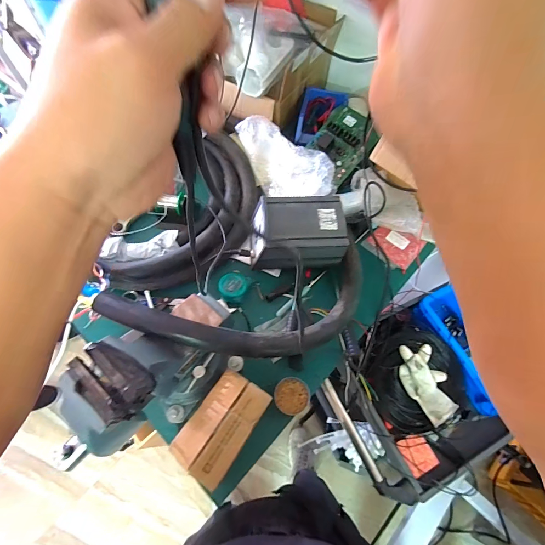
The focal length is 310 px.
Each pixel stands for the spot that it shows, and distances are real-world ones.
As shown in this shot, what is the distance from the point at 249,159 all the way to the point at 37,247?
73.0 centimetres

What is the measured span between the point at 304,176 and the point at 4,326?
69.0 centimetres

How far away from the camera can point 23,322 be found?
0.147m

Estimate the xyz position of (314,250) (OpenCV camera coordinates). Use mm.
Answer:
(86, -44, 626)

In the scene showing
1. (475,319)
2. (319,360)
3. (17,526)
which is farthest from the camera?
(17,526)

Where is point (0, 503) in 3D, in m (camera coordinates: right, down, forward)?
(-1.103, 0.936, 1.241)

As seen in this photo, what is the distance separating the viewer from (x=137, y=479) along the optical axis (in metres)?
1.278

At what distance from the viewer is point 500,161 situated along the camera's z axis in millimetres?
112

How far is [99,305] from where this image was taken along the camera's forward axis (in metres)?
0.472

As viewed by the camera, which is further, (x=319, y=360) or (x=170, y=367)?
(x=319, y=360)

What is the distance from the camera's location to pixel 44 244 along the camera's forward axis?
5.49 inches

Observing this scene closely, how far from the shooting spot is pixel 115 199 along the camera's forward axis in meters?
0.150

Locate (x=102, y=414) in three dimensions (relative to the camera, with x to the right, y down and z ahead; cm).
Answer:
(-20.7, 17.3, 37.4)

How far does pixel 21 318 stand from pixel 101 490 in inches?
60.09

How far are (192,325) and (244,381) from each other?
0.120 m

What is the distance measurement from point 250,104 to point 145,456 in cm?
141.2

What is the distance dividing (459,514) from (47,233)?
5.540 ft

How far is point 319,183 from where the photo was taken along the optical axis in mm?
728

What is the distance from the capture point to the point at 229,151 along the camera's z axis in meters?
0.819

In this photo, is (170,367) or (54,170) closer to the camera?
(54,170)

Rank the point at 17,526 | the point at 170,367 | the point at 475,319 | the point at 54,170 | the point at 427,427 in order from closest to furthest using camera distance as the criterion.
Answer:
the point at 54,170 < the point at 475,319 < the point at 170,367 < the point at 427,427 < the point at 17,526

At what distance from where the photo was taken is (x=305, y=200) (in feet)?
2.055

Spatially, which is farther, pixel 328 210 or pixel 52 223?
pixel 328 210
